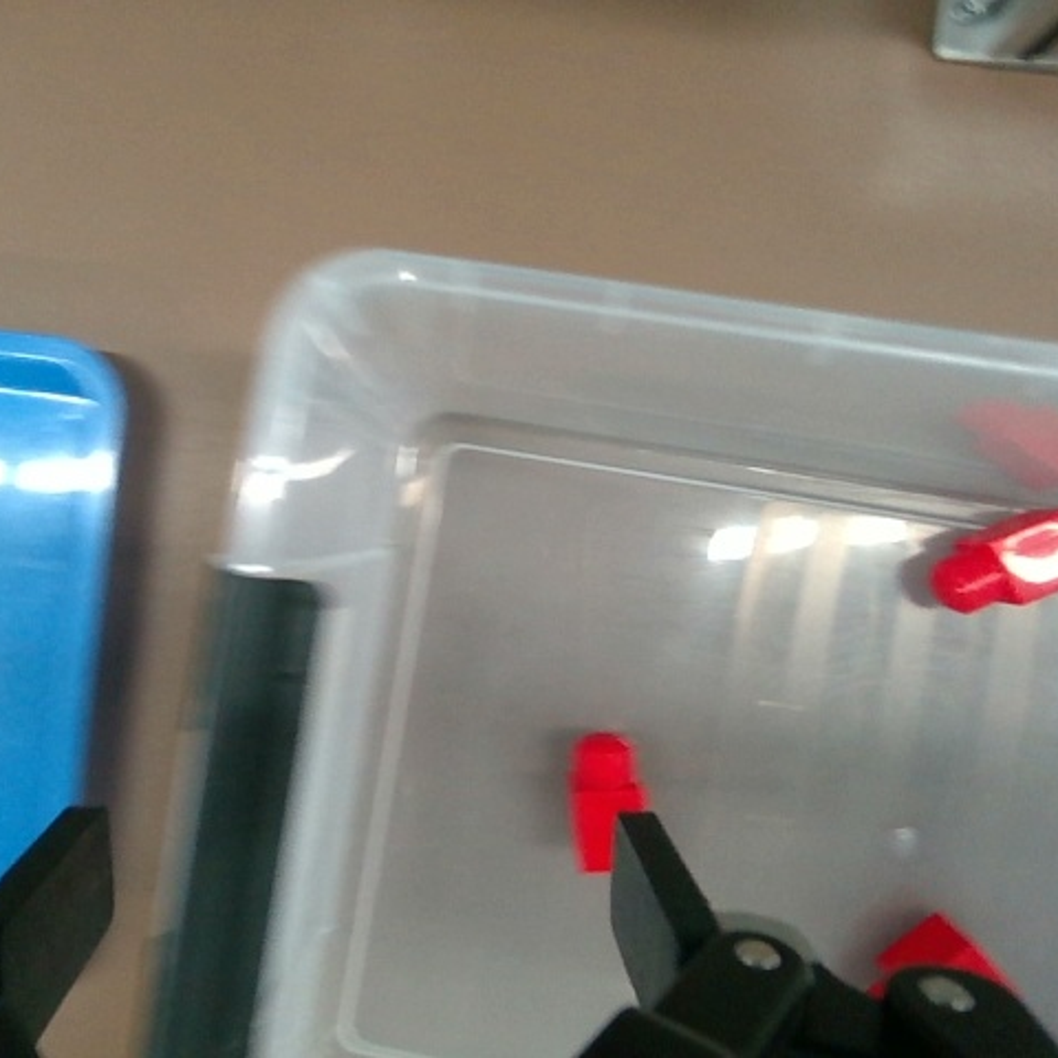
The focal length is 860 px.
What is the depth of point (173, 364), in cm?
43.3
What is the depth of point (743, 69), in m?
0.41
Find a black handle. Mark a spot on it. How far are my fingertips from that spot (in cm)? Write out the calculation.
Where the fingertips would meet: at (361, 861), depth ~ 16.4 cm
Black handle: at (243, 818), depth ~ 25.6 cm
Ahead = object depth - fingertip depth = 25.6 - 16.4 = 9.2 cm
Right of the fingertips ~ -4.1 cm
Down from the fingertips ~ 2.2 cm
Straight-line distance = sqrt(ahead**2 + right**2 + down**2) = sqrt(9.2**2 + (-4.1)**2 + 2.2**2) = 10.3 cm
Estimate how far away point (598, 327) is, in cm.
25.4
